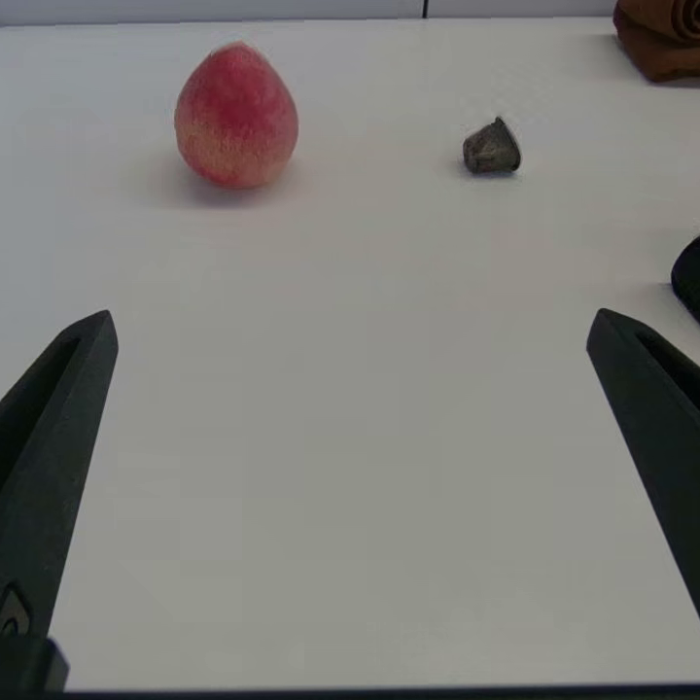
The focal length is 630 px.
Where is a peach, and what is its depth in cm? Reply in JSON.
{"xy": [237, 124], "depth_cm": 35.3}
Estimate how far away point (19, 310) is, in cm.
33.2
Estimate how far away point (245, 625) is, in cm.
22.1
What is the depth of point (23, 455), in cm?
8.2
